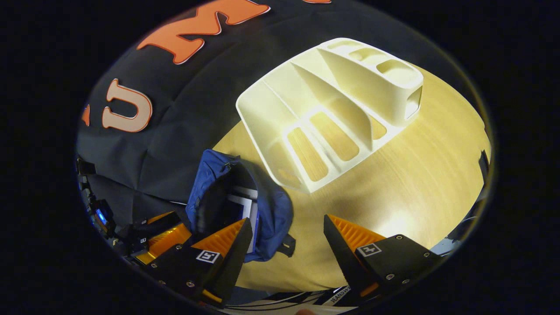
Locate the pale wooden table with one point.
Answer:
(415, 174)

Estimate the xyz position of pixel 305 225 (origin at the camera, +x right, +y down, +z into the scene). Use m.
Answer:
(0.057, 0.168, 0.287)

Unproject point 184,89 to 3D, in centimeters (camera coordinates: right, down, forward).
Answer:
(-31.3, -26.4, 32.1)

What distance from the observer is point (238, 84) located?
0.402m

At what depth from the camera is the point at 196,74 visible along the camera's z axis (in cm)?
29.1

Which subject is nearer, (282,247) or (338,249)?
(338,249)

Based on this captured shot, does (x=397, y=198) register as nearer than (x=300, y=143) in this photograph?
Yes

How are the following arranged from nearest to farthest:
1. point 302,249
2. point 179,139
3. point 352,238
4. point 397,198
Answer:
point 352,238
point 397,198
point 302,249
point 179,139

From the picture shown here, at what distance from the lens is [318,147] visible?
1.077ft

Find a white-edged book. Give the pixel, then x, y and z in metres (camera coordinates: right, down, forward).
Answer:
[246, 204], at (-0.081, 0.115, 0.307)

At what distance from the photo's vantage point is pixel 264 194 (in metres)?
0.288

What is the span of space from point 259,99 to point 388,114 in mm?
297

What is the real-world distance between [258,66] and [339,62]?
0.271m

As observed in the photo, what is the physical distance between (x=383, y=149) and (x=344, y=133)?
0.342ft

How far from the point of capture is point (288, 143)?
0.375m

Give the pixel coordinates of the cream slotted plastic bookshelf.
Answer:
[332,101]

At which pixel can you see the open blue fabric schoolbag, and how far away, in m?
[267,210], 0.279 m

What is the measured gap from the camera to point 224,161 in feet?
1.154

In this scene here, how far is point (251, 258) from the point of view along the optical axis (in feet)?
0.918

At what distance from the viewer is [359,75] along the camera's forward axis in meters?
0.204

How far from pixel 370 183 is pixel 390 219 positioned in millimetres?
100
